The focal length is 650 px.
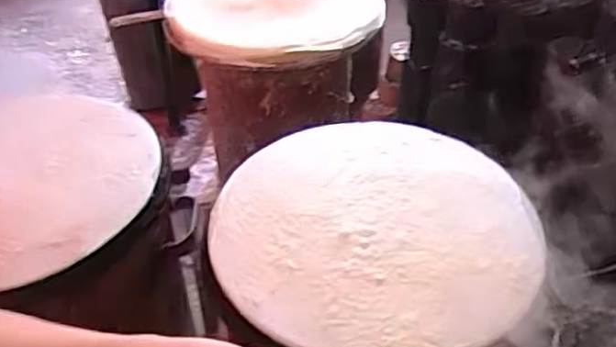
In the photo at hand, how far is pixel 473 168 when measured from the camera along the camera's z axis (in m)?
0.844

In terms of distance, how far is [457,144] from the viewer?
887 mm

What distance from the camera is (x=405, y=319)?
67.0cm

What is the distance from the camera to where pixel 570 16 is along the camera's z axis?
138.9 centimetres

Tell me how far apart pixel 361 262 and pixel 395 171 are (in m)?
0.165

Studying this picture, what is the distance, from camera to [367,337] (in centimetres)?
65.7

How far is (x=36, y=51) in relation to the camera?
2.691 meters

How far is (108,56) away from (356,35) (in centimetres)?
177.5

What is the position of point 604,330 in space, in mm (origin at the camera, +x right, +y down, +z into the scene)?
(396, 209, 907)

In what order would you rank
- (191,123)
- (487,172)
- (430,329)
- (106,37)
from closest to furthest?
(430,329) → (487,172) → (191,123) → (106,37)

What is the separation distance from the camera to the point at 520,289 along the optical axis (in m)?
0.696

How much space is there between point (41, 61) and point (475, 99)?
6.184 ft

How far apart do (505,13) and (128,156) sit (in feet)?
3.094

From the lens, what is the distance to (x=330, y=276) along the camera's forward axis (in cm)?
70.7

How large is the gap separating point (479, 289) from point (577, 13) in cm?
91.3

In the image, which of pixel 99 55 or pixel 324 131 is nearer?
pixel 324 131

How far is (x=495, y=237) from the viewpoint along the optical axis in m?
0.746

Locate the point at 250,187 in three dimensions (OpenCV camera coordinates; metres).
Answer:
(-0.074, 0.017, 0.822)

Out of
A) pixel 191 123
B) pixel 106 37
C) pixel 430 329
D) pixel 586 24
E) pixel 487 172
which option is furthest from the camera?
pixel 106 37

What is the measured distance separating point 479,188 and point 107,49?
2120 mm

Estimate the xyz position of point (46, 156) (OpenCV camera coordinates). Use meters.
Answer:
(-0.352, -0.023, 0.858)

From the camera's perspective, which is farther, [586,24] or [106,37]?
[106,37]
